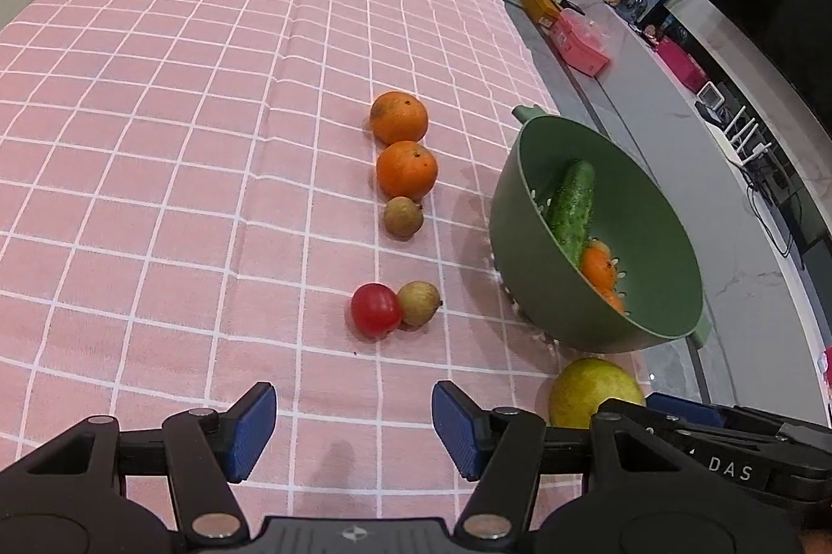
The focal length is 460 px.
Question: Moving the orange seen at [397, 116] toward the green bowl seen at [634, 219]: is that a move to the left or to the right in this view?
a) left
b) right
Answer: b

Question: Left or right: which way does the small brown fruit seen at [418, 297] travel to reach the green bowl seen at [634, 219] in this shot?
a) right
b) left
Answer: a

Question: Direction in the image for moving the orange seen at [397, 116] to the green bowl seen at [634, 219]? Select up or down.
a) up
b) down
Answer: b

